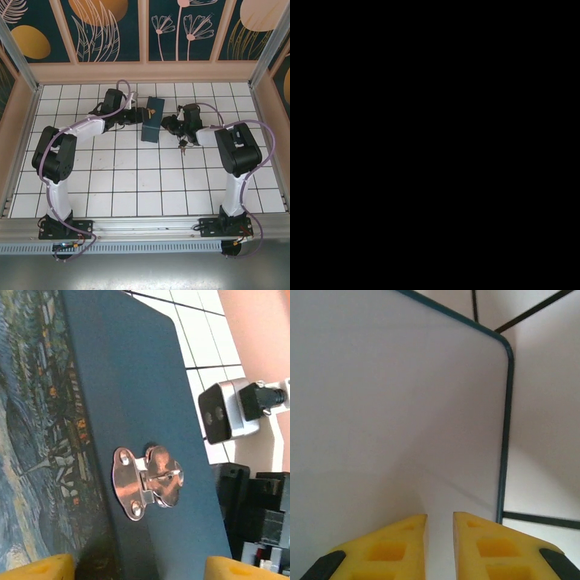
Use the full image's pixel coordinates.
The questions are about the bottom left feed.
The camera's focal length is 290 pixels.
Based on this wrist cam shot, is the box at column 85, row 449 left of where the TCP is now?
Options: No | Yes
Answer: Yes
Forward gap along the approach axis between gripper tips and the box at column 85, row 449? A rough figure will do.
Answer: 1 cm
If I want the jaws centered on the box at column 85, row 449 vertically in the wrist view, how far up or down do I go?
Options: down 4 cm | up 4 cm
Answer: up 4 cm
